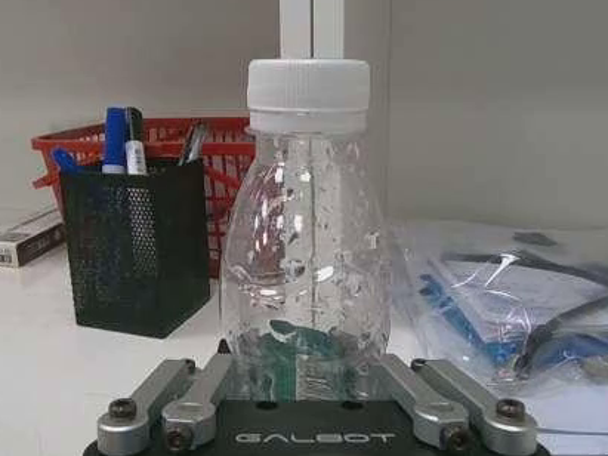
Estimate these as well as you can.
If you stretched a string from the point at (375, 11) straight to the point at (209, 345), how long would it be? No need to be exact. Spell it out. two hundred seventy-five millimetres
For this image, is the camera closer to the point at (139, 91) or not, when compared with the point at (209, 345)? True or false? false
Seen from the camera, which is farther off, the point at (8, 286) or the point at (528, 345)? the point at (8, 286)
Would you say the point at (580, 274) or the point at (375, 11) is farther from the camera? the point at (375, 11)
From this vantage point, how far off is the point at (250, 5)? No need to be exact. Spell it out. five hundred sixty-nine millimetres
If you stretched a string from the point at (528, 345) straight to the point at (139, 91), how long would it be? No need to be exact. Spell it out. four hundred eighty-one millimetres
